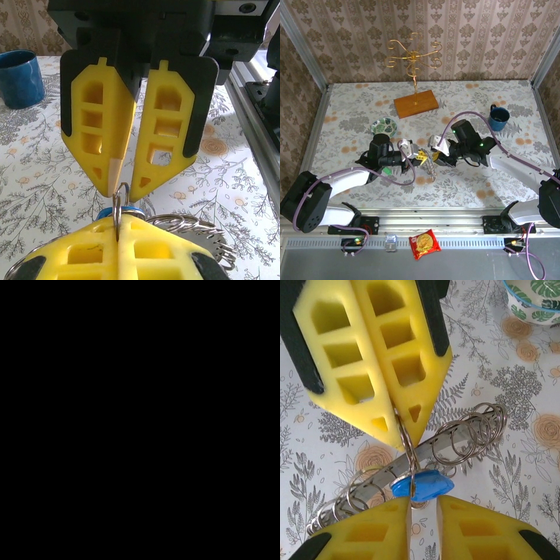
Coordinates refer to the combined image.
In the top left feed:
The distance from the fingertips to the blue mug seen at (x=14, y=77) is 38.1 cm.
